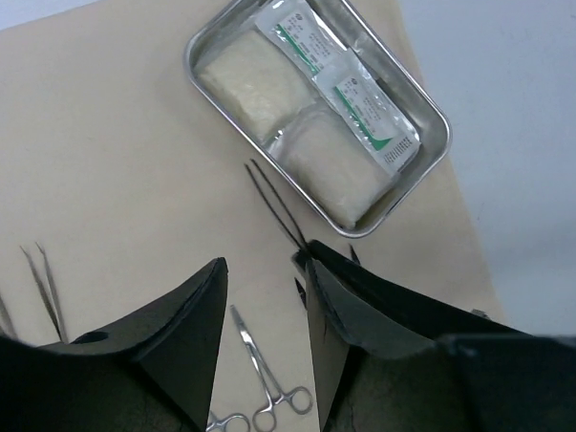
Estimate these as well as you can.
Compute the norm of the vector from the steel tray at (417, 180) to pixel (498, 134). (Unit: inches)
It comes to 5.6in.
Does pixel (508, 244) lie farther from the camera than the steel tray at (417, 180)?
Yes.
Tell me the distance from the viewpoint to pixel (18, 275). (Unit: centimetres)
Around 33.9cm.
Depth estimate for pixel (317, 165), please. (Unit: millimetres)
Its depth is about 367mm.
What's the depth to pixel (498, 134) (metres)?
It's about 0.433m away.
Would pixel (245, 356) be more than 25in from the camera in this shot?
No.
